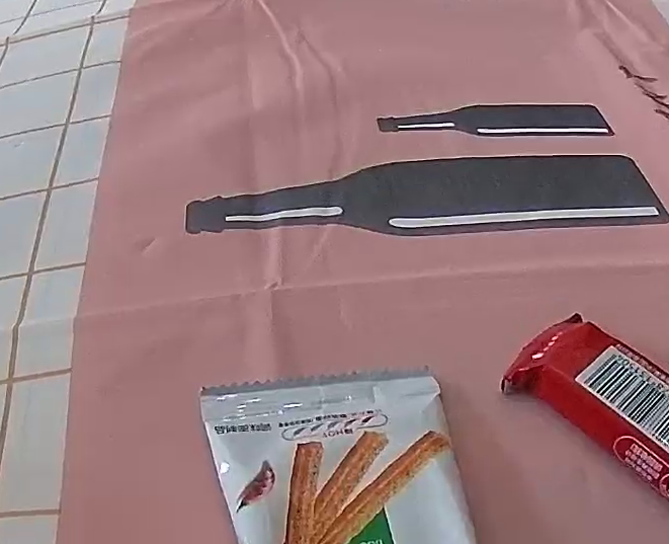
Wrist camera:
Question: How far off is the surface at (x=433, y=143) from whoever took this picture?
Answer: 29.3 cm

Question: distance camera the surface at (x=18, y=121)
Answer: 32.2 cm

Question: Quick one: the surface at (x=377, y=314) nearer the lens than the surface at (x=280, y=392)? (yes/no)
Answer: No

Question: Find the distance between the surface at (x=193, y=78) and the camera.
Answer: 33.6 cm

Question: How far off is the surface at (x=416, y=299) from whoever took this picture?
Answer: 23.1 cm

